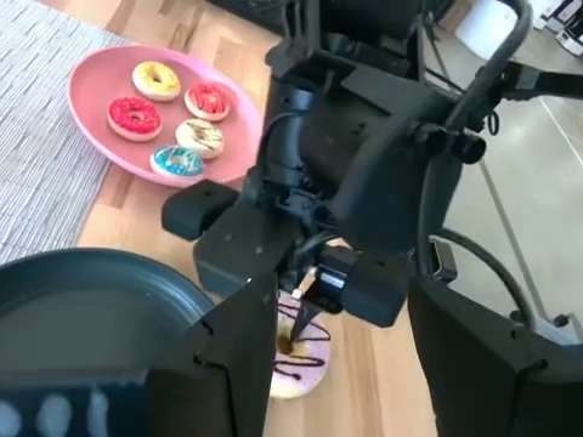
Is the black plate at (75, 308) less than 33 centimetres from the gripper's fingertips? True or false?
true

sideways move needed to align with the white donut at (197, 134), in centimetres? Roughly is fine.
left 13

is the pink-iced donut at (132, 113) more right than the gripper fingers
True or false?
false

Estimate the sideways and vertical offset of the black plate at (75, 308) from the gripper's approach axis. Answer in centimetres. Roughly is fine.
left 18; down 10

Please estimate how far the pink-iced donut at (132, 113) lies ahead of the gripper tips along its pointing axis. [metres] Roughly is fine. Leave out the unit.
0.30

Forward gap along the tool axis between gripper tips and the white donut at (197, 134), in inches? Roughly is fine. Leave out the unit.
12

